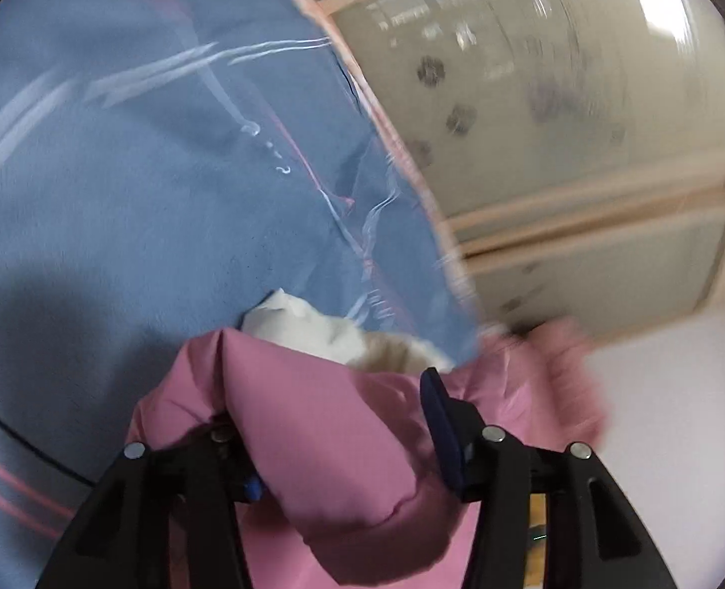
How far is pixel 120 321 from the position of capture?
124mm

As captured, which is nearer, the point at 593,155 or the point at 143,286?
the point at 143,286

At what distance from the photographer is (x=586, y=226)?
0.924 m

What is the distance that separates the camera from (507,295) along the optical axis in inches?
49.30

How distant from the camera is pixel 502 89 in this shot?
0.659 meters

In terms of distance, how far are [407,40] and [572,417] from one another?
1261 millimetres

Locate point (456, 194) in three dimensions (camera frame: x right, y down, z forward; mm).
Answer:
(312, -331, 948)

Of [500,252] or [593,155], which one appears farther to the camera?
[500,252]

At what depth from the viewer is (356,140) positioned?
50.6cm

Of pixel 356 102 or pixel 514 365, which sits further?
pixel 514 365

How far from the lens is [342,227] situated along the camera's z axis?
36.7cm

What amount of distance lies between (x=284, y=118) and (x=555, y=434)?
3.829ft

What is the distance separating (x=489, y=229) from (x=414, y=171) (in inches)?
14.34

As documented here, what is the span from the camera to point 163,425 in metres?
0.074

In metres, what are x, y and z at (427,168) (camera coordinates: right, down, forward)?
(0.208, -0.398, 0.906)

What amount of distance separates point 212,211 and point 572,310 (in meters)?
1.522

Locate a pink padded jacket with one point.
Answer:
[336, 429]

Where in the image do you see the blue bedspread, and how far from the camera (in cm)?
(130, 204), 13.6 cm

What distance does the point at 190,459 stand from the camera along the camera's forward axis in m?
0.062
